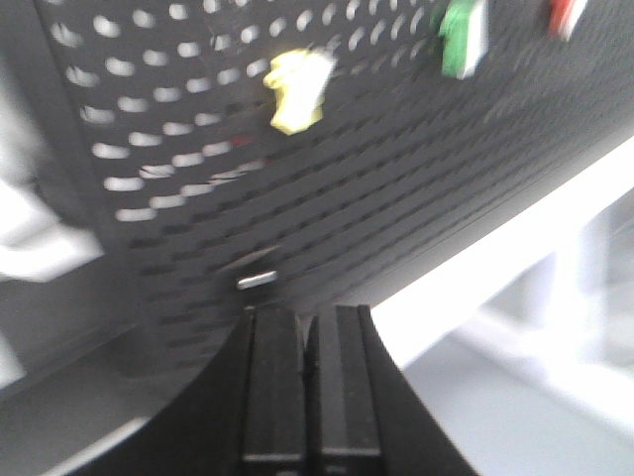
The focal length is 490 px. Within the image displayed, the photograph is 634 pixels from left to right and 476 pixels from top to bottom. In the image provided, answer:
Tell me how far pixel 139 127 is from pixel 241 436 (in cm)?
18.0

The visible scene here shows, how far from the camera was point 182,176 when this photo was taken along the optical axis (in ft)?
0.783

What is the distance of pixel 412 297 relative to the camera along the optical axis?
366mm

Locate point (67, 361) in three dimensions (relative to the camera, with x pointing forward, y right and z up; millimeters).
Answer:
(266, -128, -79)

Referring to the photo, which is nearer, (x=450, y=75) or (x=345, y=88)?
(x=345, y=88)

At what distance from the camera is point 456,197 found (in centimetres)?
37.2

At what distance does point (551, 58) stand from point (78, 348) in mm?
396

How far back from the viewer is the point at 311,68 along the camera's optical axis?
0.800 feet

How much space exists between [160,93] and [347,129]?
0.112m

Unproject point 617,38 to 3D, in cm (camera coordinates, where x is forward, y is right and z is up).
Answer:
(44.2, 28.4, 16.1)

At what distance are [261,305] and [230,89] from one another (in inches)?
4.98

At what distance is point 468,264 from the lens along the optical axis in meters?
0.395

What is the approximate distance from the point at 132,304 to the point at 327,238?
0.122 metres

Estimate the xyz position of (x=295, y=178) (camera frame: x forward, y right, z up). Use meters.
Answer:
(0.278, -0.005, 0.021)

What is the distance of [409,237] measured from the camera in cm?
35.3

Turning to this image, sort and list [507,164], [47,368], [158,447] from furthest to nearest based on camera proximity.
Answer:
[507,164] > [47,368] > [158,447]

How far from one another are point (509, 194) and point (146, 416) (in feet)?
1.072

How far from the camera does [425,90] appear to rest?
0.316 metres

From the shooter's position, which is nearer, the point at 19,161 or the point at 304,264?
the point at 19,161

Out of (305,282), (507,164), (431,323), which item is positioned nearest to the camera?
(305,282)

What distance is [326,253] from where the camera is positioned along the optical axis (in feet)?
1.014

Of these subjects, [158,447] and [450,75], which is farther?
[450,75]

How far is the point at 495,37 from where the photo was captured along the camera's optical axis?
34.3cm
